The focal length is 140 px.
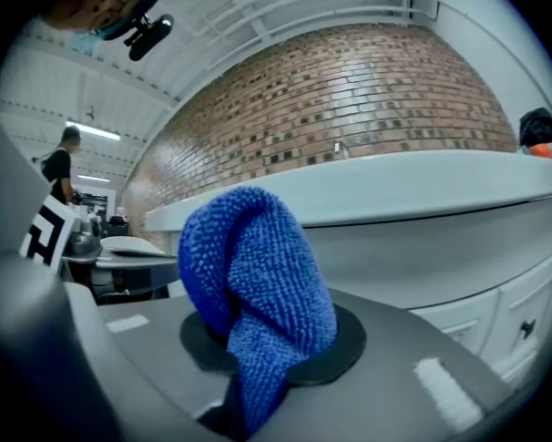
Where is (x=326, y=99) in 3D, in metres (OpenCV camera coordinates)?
(0.272, -0.643, 0.554)

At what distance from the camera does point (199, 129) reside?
3.426 feet

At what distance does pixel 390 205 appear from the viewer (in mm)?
78

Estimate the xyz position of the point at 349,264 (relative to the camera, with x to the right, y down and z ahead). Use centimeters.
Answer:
(7.4, 4.5, 12.7)

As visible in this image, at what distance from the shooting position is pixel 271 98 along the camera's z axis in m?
0.699

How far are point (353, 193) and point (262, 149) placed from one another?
750 mm

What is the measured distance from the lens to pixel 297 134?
63.0 cm

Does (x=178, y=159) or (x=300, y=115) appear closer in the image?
(x=300, y=115)

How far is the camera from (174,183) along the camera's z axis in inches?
47.05

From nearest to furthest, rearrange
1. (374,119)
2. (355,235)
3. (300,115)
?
(355,235) < (374,119) < (300,115)

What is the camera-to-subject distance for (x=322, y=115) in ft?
1.861

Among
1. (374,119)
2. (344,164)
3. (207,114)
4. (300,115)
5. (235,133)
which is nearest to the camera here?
(344,164)

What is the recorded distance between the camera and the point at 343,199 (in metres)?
0.093

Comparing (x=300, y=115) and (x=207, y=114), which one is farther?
(x=207, y=114)

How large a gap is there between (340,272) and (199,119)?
1622mm

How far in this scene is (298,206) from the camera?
10.8 centimetres

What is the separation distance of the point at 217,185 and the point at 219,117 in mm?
618

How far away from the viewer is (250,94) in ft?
2.571

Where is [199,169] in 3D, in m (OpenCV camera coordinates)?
(-0.629, -0.410, 0.989)

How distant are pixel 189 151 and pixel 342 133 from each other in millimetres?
1279

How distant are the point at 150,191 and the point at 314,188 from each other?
2425 mm

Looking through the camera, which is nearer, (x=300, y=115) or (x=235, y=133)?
(x=300, y=115)

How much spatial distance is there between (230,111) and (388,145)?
1079 mm
